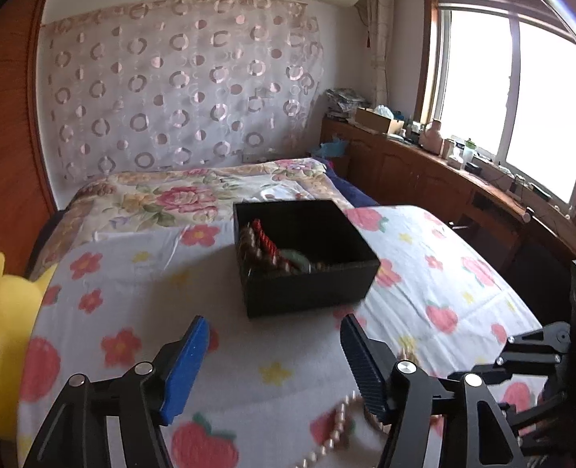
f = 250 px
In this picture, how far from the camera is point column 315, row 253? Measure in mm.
314 mm
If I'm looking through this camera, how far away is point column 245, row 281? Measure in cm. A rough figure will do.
21 cm
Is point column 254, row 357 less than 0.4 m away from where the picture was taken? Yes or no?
yes
